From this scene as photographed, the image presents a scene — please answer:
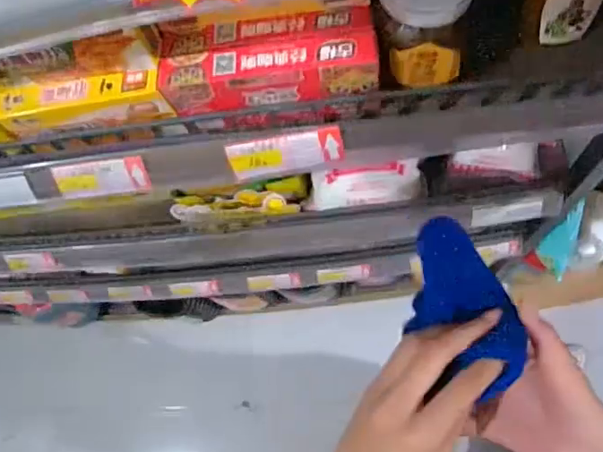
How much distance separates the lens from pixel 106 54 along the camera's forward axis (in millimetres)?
358

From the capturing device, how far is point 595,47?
0.400 metres

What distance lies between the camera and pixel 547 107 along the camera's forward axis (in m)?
0.445

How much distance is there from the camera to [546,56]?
41.7 centimetres
